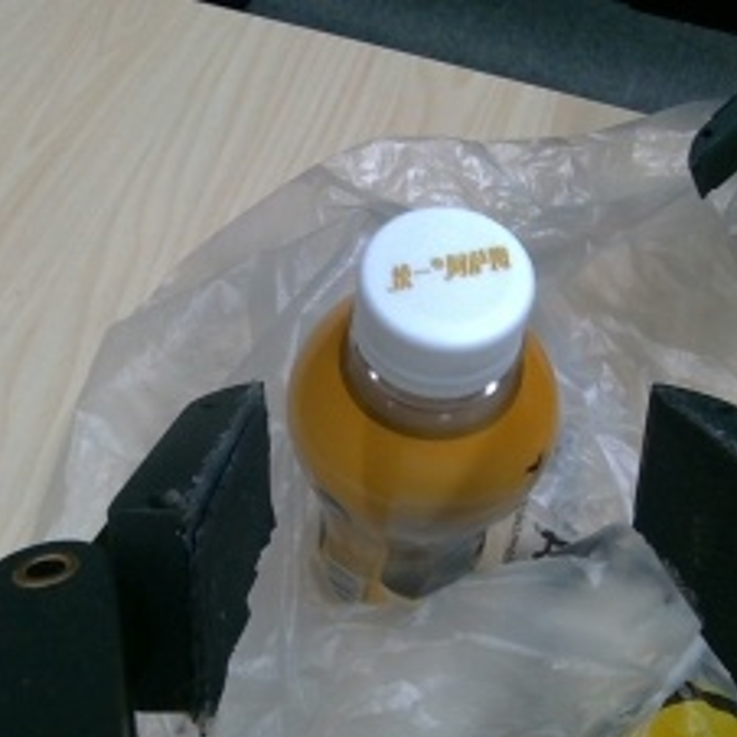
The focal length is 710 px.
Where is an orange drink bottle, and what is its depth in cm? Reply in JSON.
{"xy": [422, 383], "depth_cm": 12.0}
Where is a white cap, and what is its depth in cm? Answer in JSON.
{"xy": [445, 288], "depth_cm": 11.4}
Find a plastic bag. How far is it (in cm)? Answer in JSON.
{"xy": [696, 285], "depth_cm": 31.6}
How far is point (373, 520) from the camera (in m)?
0.144
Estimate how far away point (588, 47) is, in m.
1.377
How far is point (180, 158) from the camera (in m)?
0.344
